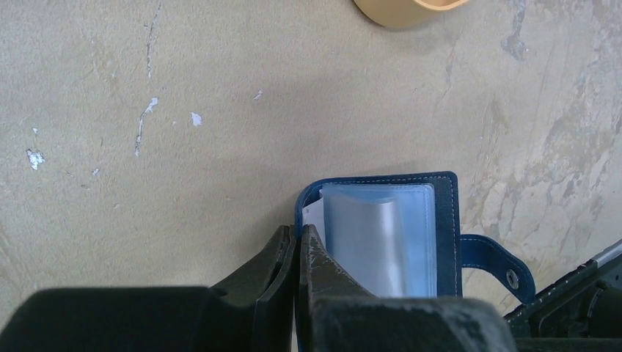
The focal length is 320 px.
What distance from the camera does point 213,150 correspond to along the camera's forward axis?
0.171 metres

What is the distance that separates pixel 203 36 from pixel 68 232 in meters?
0.116

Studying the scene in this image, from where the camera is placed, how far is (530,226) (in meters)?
0.306

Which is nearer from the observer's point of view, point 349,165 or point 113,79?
point 113,79

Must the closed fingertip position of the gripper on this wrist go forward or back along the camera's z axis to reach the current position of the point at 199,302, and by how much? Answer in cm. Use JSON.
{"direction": "back", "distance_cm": 11.6}

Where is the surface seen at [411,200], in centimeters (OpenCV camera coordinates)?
(5.4, 1.2, 17.8)

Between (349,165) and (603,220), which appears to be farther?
(603,220)

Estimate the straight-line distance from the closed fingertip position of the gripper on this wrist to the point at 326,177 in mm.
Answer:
62

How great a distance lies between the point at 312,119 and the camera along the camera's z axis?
195 mm

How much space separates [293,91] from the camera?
0.188 meters

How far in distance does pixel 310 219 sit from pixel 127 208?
0.305ft

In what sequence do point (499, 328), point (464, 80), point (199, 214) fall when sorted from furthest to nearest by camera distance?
1. point (464, 80)
2. point (199, 214)
3. point (499, 328)

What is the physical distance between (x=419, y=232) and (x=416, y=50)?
0.130 m

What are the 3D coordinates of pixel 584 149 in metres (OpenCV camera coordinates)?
(0.288, -0.031, 0.335)

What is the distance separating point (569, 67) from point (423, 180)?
0.252 metres

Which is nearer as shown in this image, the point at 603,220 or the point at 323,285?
the point at 323,285

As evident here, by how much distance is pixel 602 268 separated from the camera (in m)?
0.364

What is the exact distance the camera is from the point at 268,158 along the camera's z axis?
7.28 inches

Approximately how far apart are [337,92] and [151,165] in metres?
0.116

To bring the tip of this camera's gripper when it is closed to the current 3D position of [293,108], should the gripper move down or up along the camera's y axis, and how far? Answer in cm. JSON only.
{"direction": "up", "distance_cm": 6.7}

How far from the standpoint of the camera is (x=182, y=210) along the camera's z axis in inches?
6.59

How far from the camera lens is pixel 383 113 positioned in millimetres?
217

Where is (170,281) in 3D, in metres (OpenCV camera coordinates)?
(-0.078, 0.055, 0.168)

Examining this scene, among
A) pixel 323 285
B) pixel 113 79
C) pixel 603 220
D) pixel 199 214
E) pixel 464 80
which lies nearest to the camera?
pixel 323 285

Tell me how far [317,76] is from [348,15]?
0.046 metres

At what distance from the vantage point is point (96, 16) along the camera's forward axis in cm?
14.3

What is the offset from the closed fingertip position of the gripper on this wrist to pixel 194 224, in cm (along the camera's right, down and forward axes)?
(-5.8, -0.1, 2.3)
